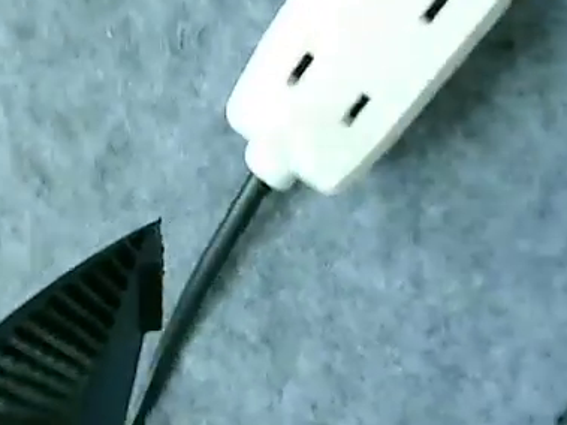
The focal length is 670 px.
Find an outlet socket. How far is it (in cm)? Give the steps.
Pixel: (367, 38)
Edge pixels: (286, 1), (427, 102)
Size in the image = √((427 − 286)² + (102 − 1)²) = 173 px
Physical size ≈ 3.0 cm
Depth = focal length × physical size / size in the image = 670 × 3.0 / 173 = 11.6 cm
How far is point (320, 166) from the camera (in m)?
0.126
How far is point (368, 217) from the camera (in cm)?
14.5
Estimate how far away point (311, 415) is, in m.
0.169
